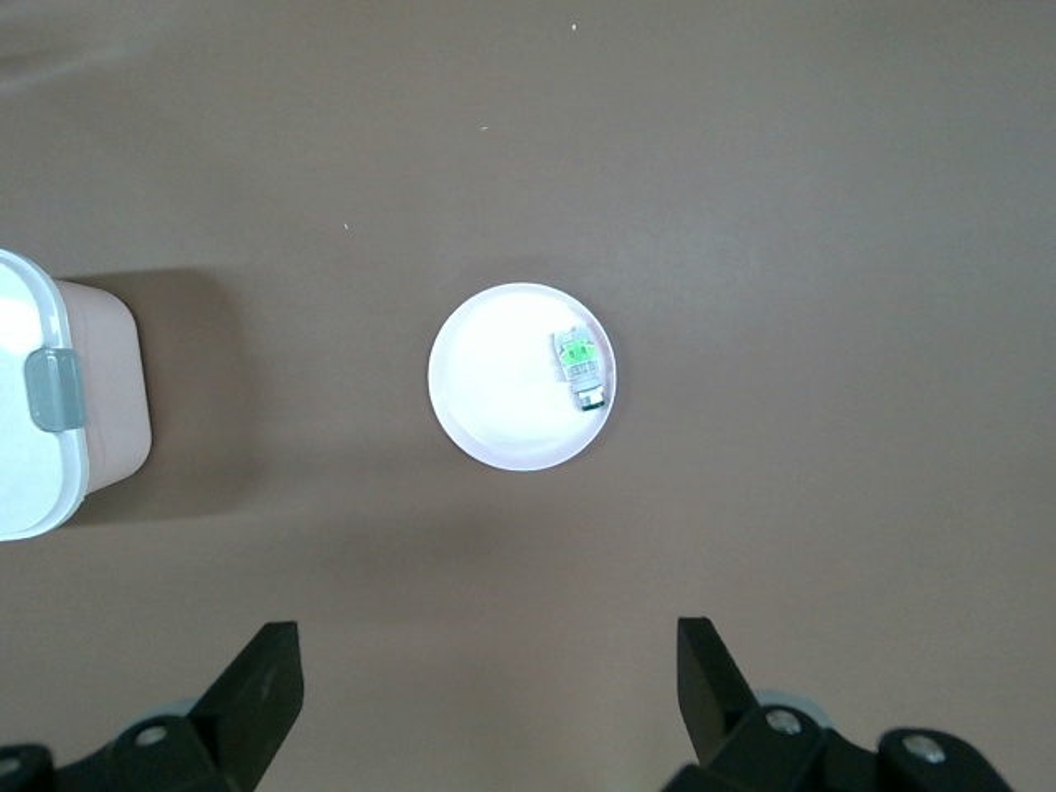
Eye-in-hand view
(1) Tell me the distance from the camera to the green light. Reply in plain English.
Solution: About 61.3 cm.
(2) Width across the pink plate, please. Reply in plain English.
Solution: Close to 18.5 cm.
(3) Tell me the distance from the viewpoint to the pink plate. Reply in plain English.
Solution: 63.2 cm or so.
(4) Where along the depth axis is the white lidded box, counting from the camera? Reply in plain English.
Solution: Its depth is about 50.7 cm.
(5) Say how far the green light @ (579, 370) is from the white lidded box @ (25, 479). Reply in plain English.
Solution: About 47.3 cm.
